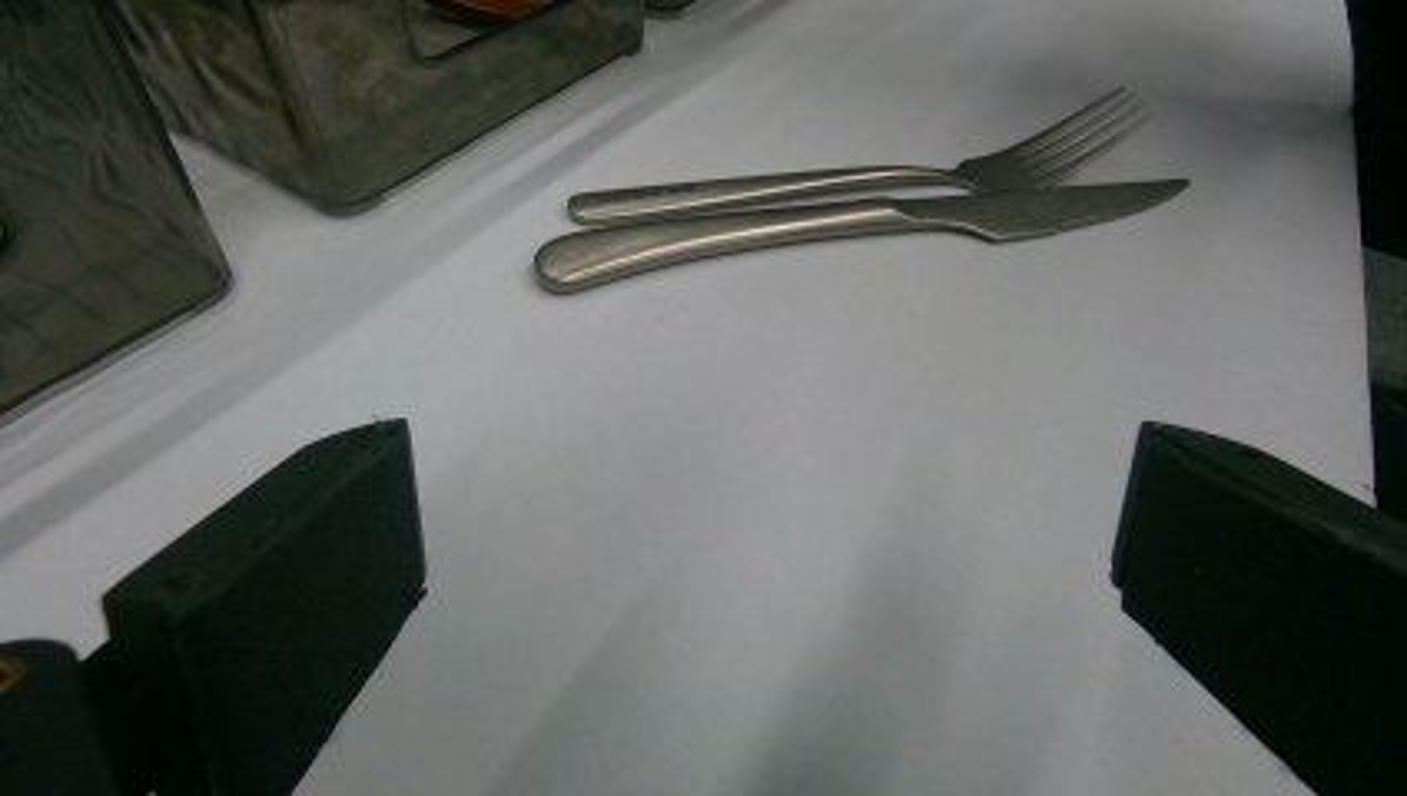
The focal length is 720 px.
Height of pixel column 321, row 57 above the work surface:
4 cm
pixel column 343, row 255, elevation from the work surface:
0 cm
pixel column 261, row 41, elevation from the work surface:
5 cm
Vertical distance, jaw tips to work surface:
4 cm
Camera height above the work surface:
13 cm
